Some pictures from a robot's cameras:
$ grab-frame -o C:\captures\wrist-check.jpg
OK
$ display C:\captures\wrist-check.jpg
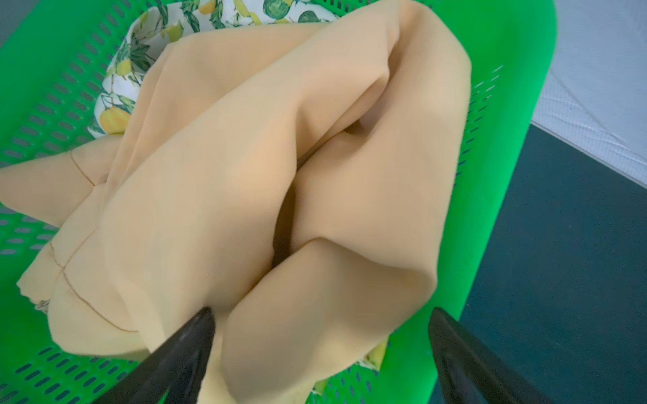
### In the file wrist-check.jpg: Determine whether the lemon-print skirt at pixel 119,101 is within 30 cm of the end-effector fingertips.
Yes.

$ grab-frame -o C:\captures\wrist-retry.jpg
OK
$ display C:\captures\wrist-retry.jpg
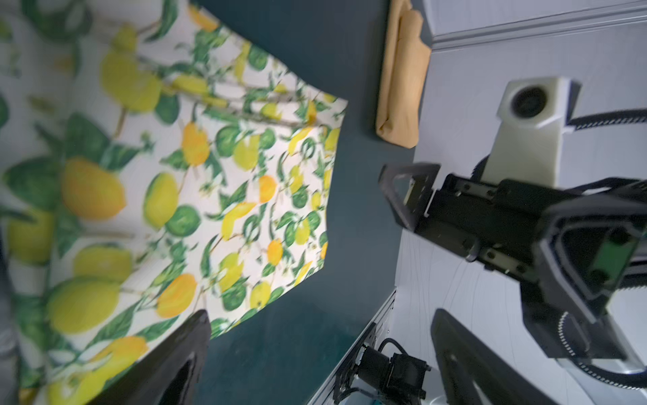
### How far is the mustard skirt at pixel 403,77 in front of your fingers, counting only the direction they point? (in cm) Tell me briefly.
35.0 cm ahead.

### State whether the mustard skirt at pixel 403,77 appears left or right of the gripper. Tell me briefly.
Right, I think.

